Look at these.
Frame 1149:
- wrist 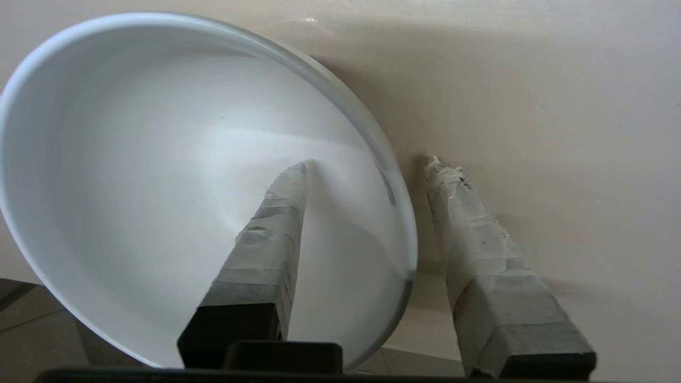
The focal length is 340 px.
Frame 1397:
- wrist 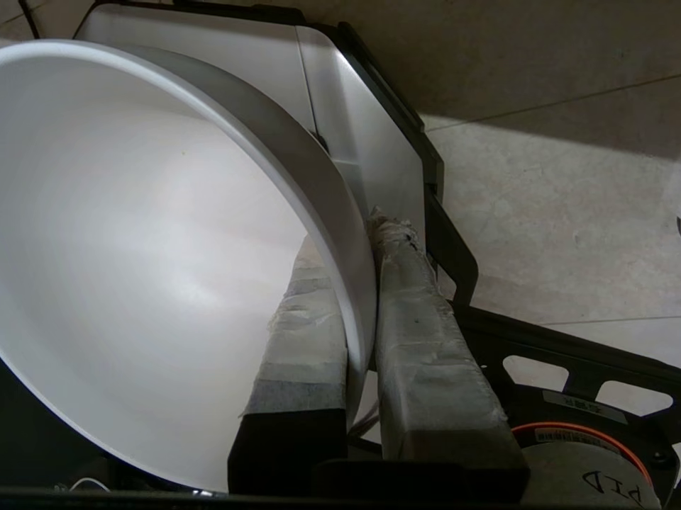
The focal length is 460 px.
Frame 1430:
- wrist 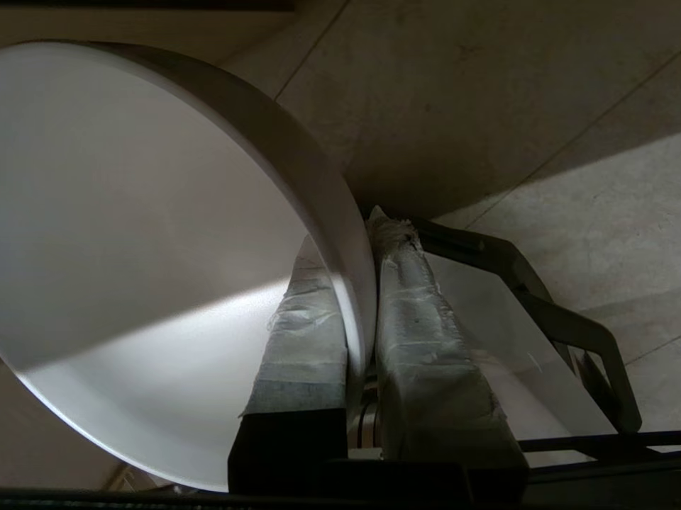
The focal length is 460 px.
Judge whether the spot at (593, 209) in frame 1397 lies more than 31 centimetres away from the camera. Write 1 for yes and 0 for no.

1

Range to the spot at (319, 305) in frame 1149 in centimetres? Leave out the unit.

16.7

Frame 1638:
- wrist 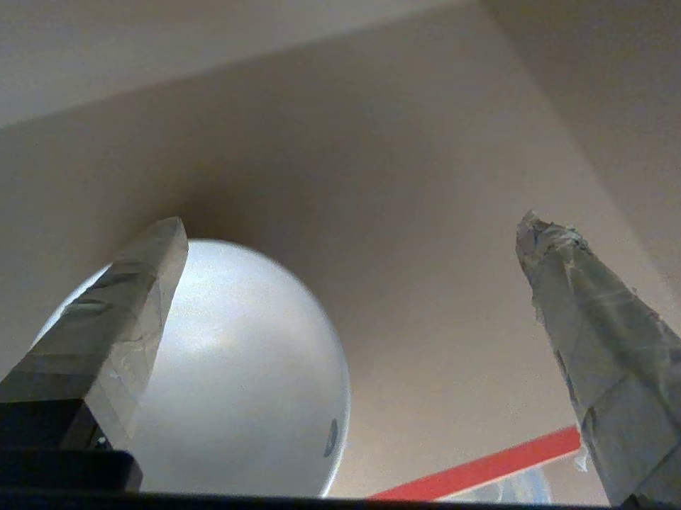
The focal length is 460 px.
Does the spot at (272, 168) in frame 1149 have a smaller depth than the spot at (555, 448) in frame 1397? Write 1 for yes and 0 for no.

1

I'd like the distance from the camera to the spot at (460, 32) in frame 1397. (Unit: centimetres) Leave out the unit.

57.4

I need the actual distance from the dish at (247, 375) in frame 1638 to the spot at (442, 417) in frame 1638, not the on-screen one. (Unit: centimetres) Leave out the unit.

8.5

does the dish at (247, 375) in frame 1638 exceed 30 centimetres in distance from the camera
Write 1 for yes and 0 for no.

0

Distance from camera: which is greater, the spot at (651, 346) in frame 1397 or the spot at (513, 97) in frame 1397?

spot at (651, 346) in frame 1397

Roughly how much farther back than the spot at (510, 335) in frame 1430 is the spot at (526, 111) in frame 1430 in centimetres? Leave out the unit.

11.4

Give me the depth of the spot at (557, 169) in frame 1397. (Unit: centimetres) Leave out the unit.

61.1

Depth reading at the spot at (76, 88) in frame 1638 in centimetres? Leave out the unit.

24.9

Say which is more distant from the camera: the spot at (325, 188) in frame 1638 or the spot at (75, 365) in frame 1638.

spot at (325, 188) in frame 1638

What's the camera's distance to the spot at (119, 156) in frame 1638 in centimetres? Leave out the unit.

24.1

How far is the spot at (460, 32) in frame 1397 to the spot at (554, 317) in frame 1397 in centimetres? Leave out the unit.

43.0

